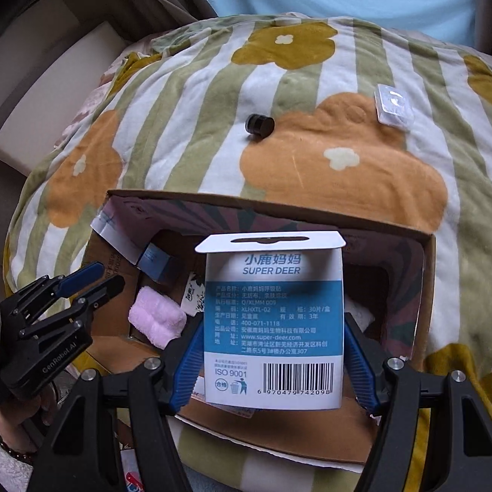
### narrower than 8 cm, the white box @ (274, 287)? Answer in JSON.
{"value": true}

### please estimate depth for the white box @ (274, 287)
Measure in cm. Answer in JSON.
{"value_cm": 10.2}

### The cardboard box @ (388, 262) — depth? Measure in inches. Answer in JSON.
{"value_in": 7.7}

